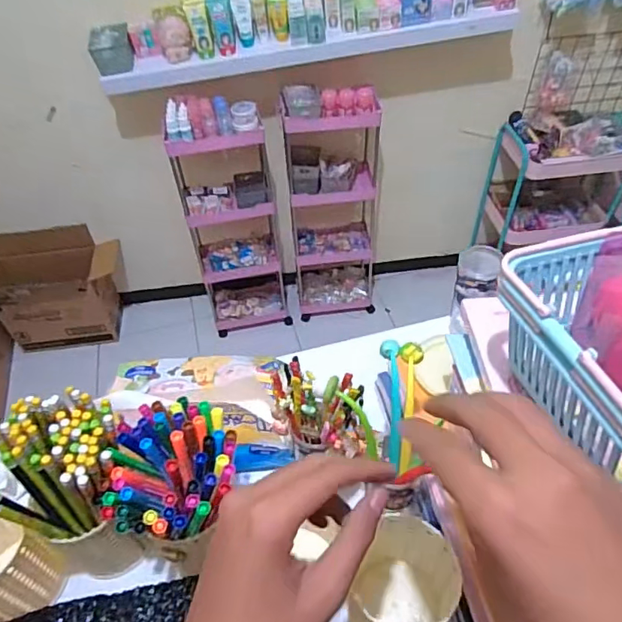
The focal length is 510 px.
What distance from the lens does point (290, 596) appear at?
0.269 meters

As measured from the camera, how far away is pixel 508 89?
5.632 ft

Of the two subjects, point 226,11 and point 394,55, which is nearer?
point 226,11

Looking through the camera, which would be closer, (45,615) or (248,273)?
(45,615)

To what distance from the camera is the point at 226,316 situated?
6.719 ft

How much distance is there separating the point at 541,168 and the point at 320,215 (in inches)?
31.87

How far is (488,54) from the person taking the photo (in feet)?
5.453

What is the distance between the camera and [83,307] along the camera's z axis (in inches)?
74.81

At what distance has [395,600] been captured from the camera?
44.9 cm

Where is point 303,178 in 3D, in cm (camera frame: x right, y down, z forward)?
(-2.4, -45.0, 173.6)

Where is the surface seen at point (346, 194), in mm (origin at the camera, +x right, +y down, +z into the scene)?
(126, -412, 1804)

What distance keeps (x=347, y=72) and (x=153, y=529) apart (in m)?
1.698

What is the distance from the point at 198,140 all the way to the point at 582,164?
47.73 inches

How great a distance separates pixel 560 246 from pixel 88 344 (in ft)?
6.475

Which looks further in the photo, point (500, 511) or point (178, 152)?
point (178, 152)

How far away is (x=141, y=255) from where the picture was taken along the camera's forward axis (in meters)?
2.140

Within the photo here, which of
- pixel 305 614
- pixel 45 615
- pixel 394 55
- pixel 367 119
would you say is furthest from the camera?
pixel 394 55

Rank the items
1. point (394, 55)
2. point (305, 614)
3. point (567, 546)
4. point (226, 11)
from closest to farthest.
point (567, 546) → point (305, 614) → point (226, 11) → point (394, 55)

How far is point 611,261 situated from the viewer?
36.2 centimetres

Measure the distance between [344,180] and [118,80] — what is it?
0.744m

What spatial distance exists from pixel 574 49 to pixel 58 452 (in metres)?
1.856

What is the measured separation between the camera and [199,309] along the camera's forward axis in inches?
84.38

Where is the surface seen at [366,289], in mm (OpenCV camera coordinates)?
(231, -88, 2109)
